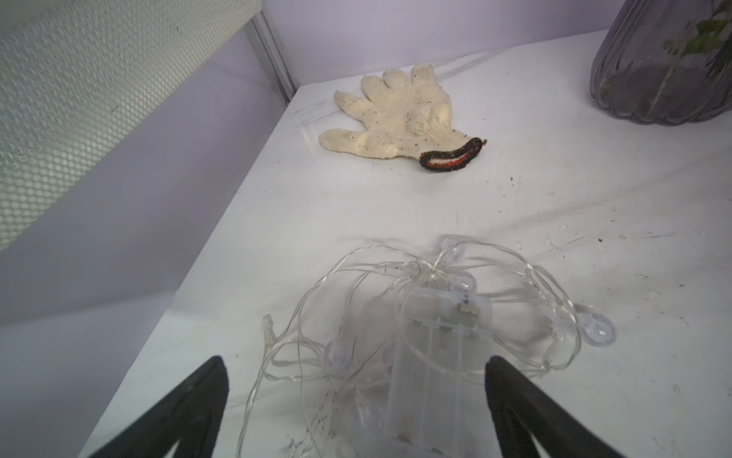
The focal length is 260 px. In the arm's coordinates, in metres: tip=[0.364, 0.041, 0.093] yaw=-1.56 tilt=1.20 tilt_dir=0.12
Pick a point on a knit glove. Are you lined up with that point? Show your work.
Knit glove: pixel (395, 118)
Going straight down, the gripper lands at: (396, 404)
Gap right in the image ≈ 0.028 m
Gap up in the image ≈ 0.256 m
Image right, in the arm's axes = (cos(yaw), sin(yaw)) = (cos(-1.56), sin(-1.56)) = (0.011, -1.000)
Image up, in the arm's axes = (-sin(yaw), cos(yaw)) = (1.000, 0.011)
Move = gap right × image right + gap up × image up = 0.028 × (0.011, -1.000) + 0.256 × (1.000, 0.011) = (0.256, -0.025) m
New position = tip + move = (0.364, 0.041) + (0.256, -0.025) = (0.620, 0.016) m
Distance to move = √(0.256² + (-0.025)²) = 0.257 m
Lined up (within 0.02 m)? 0.257 ≥ 0.02, so no
